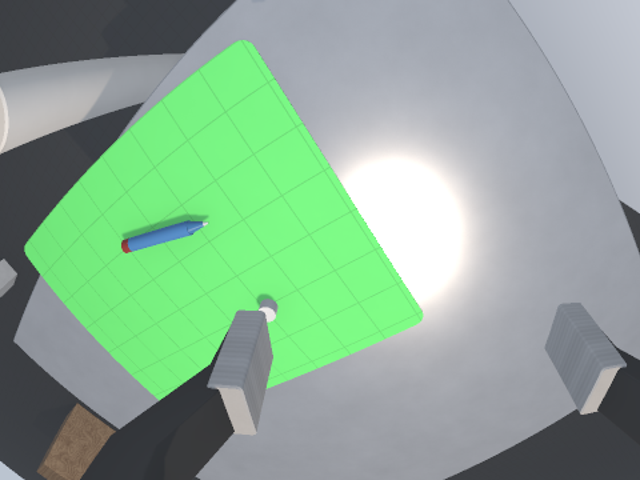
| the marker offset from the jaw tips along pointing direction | 208 millimeters. |
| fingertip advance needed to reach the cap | 209 millimeters. |
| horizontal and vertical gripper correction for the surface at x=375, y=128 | Left 4 millimeters, then up 26 millimeters. |
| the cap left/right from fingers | Left 109 millimeters. |
